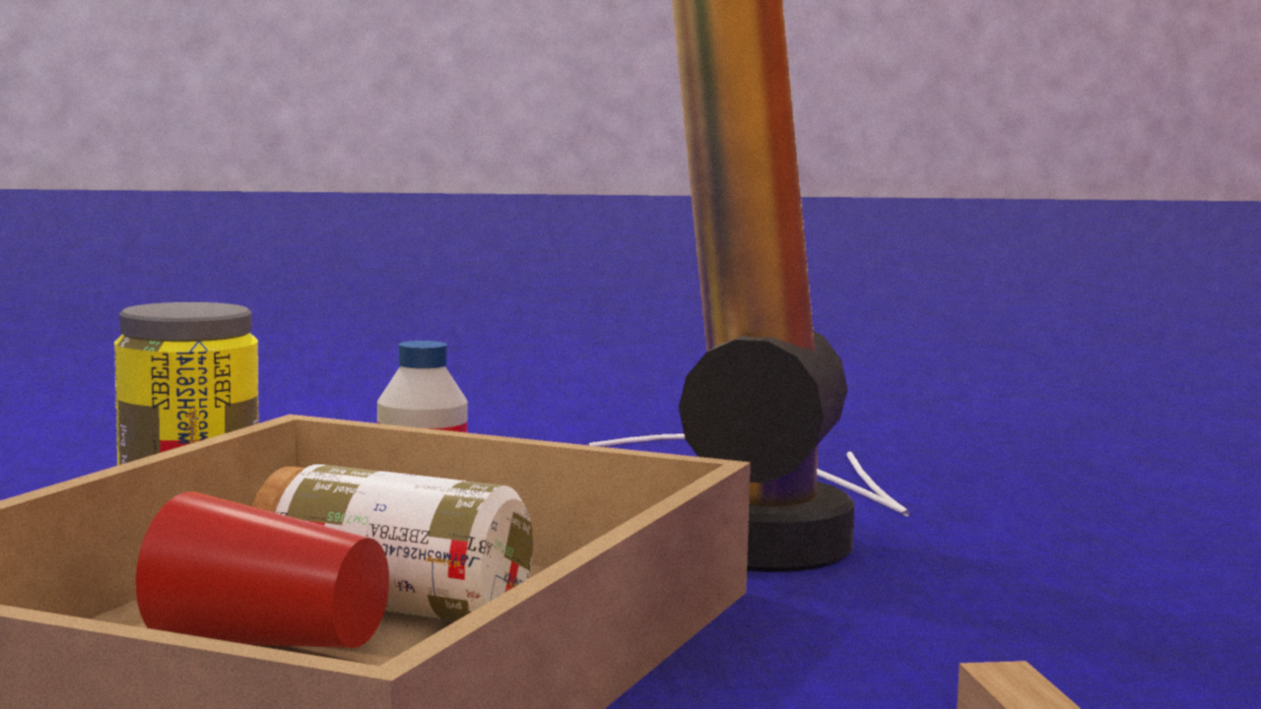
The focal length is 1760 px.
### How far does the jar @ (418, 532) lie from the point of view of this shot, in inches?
34.9 in

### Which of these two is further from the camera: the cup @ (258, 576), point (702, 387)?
point (702, 387)

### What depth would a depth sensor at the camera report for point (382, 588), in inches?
33.6 in

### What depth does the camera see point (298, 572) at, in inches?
32.2 in

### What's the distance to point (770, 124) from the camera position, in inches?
40.3 in

